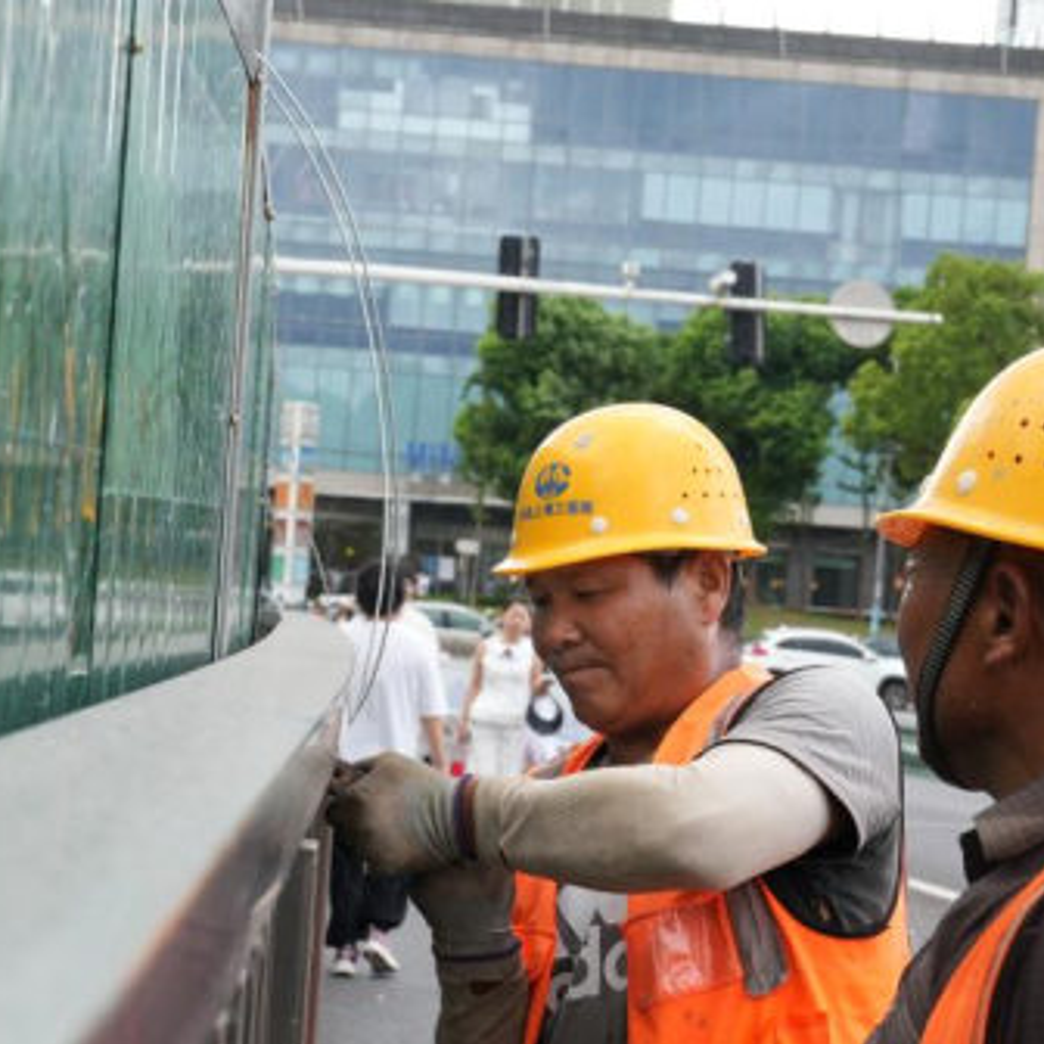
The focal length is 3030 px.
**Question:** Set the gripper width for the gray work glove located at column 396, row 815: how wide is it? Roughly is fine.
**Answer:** 0.1 m wide.

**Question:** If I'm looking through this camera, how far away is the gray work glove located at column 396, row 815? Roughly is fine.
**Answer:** Somewhere near 2.7 m.

